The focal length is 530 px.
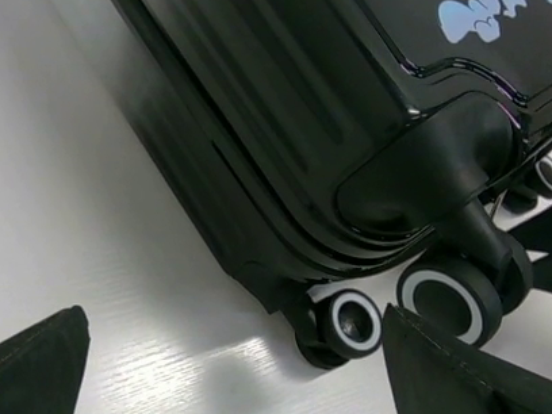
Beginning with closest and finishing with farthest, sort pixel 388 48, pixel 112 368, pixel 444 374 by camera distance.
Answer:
pixel 444 374 < pixel 388 48 < pixel 112 368

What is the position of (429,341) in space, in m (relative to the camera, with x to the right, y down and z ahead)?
(0.032, 0.029, 0.111)

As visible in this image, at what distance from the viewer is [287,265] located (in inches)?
13.24

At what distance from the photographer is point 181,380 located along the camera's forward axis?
37.1 cm

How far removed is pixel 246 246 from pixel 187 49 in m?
0.133

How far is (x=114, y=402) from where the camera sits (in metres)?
0.345

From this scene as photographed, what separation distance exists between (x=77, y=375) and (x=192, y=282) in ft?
0.897

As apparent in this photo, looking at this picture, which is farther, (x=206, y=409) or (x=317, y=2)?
(x=206, y=409)

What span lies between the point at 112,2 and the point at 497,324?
307 millimetres

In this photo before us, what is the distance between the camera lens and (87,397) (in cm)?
33.9

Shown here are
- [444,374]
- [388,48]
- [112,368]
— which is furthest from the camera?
[112,368]

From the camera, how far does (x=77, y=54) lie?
0.452m

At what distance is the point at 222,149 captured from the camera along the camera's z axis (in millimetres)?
322

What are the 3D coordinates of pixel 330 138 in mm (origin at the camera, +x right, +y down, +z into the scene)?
(27, -33, 269)

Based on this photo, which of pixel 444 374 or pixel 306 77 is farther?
pixel 306 77

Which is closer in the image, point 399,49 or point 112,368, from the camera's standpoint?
point 399,49

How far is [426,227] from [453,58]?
3.39 inches

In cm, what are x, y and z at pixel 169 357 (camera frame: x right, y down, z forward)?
(-7.7, 10.9, 37.4)

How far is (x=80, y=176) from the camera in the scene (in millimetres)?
405

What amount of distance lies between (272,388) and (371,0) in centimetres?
27.8

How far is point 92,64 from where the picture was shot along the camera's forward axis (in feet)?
1.475

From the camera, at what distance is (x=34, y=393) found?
109 mm

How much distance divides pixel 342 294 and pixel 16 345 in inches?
12.56
